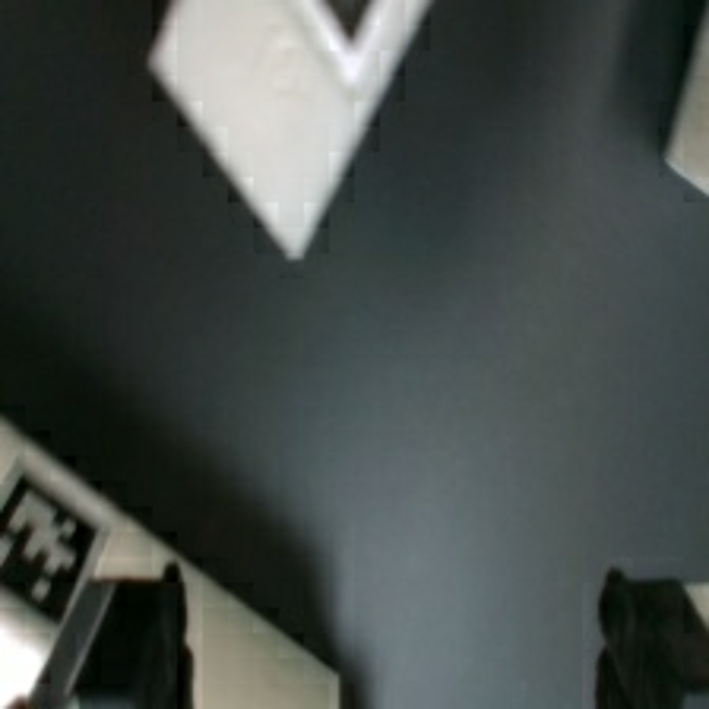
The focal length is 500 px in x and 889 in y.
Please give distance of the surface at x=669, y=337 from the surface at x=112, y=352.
The distance is about 14.3 cm.
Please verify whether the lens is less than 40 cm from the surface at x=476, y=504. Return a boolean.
True
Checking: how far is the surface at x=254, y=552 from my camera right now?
That's 14.1 cm.
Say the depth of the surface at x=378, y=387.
I'd say 13.1 cm.
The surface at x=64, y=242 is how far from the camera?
Approximately 11.8 cm.
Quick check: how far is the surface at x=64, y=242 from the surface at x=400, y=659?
Just about 11.1 cm.
